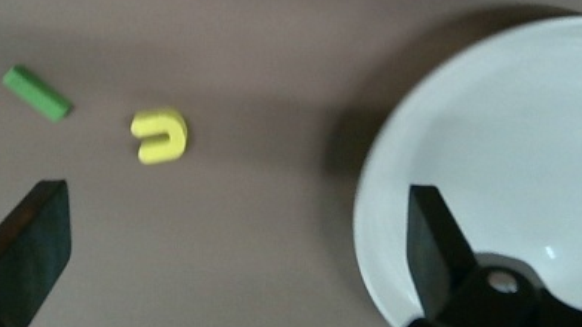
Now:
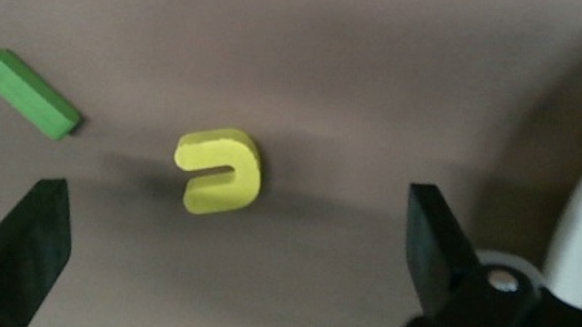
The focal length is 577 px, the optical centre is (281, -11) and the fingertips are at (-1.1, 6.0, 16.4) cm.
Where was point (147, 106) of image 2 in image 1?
[112, 96]
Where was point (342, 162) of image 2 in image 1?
[238, 123]
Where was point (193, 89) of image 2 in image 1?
[141, 84]
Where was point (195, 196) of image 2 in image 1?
[145, 153]
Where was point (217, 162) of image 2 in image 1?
[158, 130]
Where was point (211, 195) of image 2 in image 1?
[155, 152]
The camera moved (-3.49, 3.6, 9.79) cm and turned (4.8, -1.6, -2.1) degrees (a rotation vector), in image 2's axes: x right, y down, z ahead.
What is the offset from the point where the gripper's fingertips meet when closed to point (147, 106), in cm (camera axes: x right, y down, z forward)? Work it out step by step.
In image 1: (112, 96)
Lens distortion: small
Without the rotation = (112, 96) rotated by (-4.8, 1.6, 2.1) degrees = (122, 140)
Parallax in y = 140 − 106 = 34 px
Pixels from centre = 140 − (-11) = 151 px
Depth = (focal length × move down − pixels from centre × move ahead) ÷ parallax = (577 × 3.6 − 151 × 9.79) ÷ 34 = (2077.2 − 1478.29) ÷ 34 = 598.91 ÷ 34 = 17.6 cm
Right of the camera = (x − centre x) × depth ÷ focal length = (147 − 281) × 17.6 ÷ 577 = -4.1 cm
Down from the camera = (y − centre y) × depth ÷ focal length = (106 − (-11)) × 17.6 ÷ 577 = 3.6 cm
Offset = (right, down, depth) − fingertips = (-4.1, 3.6, 17.6) − (-1.1, 6.0, 16.4) = (-3.0, -2.4, 1.2) cm
Between the fingers? no
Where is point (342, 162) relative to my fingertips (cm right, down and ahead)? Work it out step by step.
In image 1: (238, 123)
Lens distortion: small
Without the rotation = (238, 123) rotated by (-4.8, 1.6, 2.1) degrees = (247, 173)
Parallax in x = 247 − 342 = -95 px
Pixels from centre = 247 − 281 = -34 px
Depth = (focal length × move right − pixels from centre × move ahead) ÷ parallax = (577 × (-3.49) − (-34) × 9.79) ÷ (-95) = (-2013.73 − (-332.86)) ÷ (-95) = -1680.87 ÷ (-95) = 17.7 cm
Right of the camera = (x − centre x) × depth ÷ focal length = (342 − 281) × 17.7 ÷ 577 = 1.9 cm
Down from the camera = (y − centre y) × depth ÷ focal length = (162 − (-11)) × 17.7 ÷ 577 = 5.3 cm
Offset = (right, down, depth) − fingertips = (1.9, 5.3, 17.7) − (-1.1, 6.0, 16.4) = (3.0, -0.7, 1.3) cm
Between the fingers? maybe
